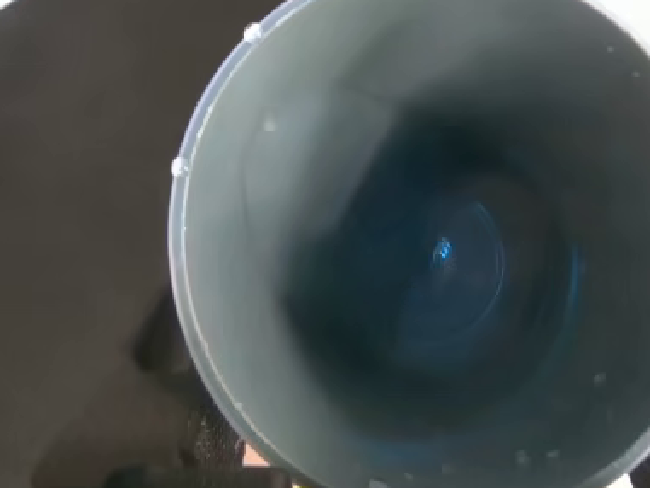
[request] For this image, determine the depth of the surface at 99,111. [centimetres] No need to be exact.
[reply] 24
[request] Can you estimate how far the surface at 157,173 is from the surface at 77,263, in centimetres? No need to be exact.
[reply] 6
[request] Let me know the depth of the surface at 157,173. [centimetres] No need to be exact.
[reply] 28
